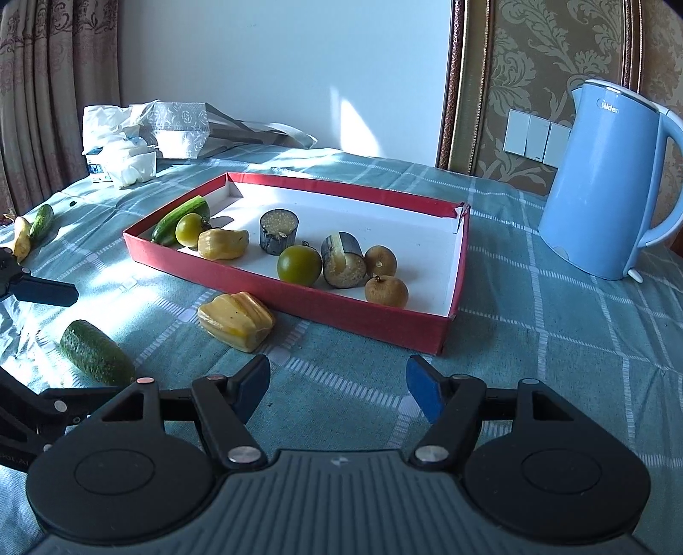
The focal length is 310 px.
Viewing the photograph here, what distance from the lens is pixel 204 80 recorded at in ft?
2.596

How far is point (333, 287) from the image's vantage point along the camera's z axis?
260 millimetres

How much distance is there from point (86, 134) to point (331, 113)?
604 mm

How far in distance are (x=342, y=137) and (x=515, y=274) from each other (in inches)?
24.28

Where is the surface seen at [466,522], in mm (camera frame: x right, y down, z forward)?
(20, 38, 37)

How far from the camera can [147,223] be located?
11.80 inches

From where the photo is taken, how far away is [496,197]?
44.8 centimetres

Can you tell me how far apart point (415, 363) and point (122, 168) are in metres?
0.583

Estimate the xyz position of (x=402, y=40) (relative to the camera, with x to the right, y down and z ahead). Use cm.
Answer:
(14.0, -53.2, 54.0)

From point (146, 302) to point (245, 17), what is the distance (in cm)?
85.5

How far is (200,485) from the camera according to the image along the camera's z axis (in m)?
0.044

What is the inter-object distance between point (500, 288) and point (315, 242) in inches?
7.24

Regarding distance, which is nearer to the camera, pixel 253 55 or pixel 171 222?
pixel 171 222

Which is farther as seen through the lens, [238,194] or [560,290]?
[238,194]

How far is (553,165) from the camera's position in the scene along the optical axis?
0.502 metres

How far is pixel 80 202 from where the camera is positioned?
443 mm

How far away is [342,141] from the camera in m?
0.763

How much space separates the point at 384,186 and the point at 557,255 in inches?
10.46

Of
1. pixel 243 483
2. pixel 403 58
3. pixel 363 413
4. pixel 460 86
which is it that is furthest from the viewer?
pixel 403 58

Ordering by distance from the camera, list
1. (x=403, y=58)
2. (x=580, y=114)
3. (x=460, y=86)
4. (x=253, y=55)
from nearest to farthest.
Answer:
(x=580, y=114)
(x=460, y=86)
(x=403, y=58)
(x=253, y=55)

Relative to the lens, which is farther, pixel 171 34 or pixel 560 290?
pixel 171 34

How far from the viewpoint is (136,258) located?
0.284 meters

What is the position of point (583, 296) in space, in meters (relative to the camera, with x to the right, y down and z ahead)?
(0.259, 0.013, 0.265)
